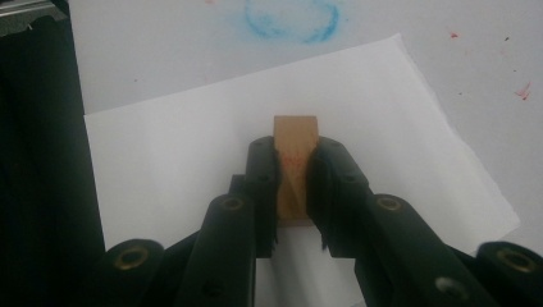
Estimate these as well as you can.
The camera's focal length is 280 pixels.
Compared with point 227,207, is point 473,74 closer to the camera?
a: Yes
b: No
b
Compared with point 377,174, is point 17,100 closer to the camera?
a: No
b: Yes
a
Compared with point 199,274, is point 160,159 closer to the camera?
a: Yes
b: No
b
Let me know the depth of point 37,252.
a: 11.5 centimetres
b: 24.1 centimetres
a
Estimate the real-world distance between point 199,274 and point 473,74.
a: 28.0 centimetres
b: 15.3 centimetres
b
